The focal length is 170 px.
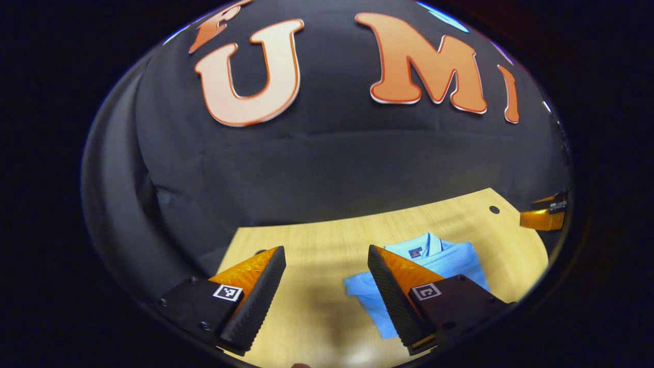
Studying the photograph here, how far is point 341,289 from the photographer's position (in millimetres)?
308

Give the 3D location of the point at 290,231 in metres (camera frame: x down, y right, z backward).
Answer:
(0.179, -0.123, -0.523)

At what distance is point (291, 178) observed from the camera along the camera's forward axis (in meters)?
0.405

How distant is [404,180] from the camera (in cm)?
41.2

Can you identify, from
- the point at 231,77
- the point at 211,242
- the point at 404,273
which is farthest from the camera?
the point at 211,242

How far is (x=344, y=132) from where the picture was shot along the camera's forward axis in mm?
333

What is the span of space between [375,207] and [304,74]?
1.432ft

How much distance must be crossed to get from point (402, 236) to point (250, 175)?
464mm

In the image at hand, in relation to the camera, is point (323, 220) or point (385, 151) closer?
point (385, 151)

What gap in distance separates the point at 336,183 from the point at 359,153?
0.104 m

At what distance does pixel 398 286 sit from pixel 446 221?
0.483 metres

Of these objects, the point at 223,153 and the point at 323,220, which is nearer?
the point at 223,153

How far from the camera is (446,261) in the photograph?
11.08 inches

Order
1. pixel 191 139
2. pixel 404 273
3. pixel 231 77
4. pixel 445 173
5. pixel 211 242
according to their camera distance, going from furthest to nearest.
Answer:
pixel 211 242, pixel 445 173, pixel 191 139, pixel 231 77, pixel 404 273

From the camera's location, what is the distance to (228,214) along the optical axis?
46.7 cm

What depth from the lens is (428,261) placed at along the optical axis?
30.9 cm

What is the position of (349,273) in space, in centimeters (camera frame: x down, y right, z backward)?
(25.0, 5.5, -35.0)

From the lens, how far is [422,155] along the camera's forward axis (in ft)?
1.206

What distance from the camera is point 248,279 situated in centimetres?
8.1

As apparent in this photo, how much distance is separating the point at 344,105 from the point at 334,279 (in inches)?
17.52

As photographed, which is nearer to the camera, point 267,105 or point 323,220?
point 267,105

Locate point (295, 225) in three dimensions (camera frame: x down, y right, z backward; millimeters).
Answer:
(164, -110, -542)

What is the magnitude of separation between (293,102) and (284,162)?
159mm
